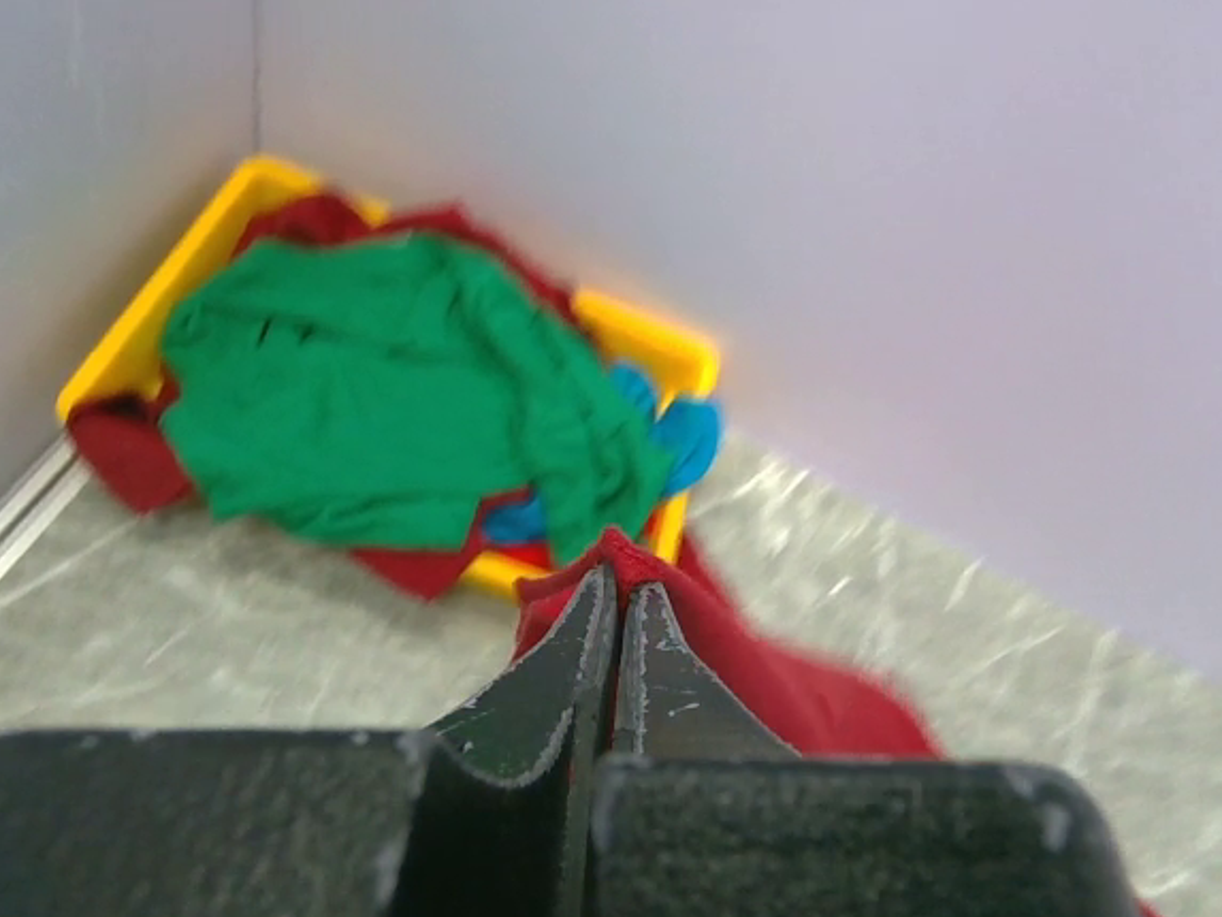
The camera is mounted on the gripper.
Were the cloth seen at x=378, y=382 exchanged with an item placed at the very middle of the picture, in which direction, left or right, would the item be carried?
left

Sliding the cloth seen at x=378, y=382 straight sideways out of the frame, which way is the shorter trip, right or left?
left

